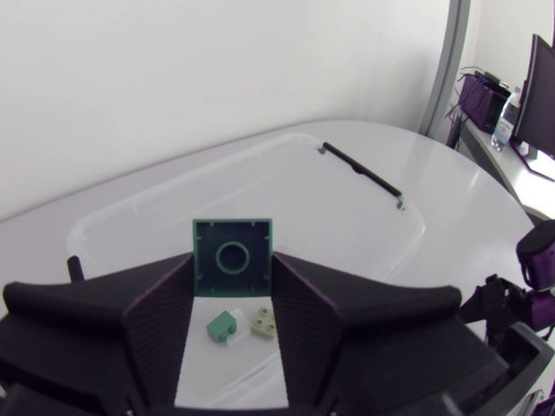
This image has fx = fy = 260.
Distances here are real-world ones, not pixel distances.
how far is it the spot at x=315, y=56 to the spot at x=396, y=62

Around 17.0 inches.

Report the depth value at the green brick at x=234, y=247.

Around 4.1 inches.

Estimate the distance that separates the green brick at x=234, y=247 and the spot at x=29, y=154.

Around 20.1 inches.

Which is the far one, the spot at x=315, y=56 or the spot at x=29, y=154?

The spot at x=315, y=56.

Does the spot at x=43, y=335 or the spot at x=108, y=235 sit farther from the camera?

The spot at x=108, y=235.

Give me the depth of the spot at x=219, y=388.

Around 9.8 inches.

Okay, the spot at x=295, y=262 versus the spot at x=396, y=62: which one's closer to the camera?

The spot at x=295, y=262.

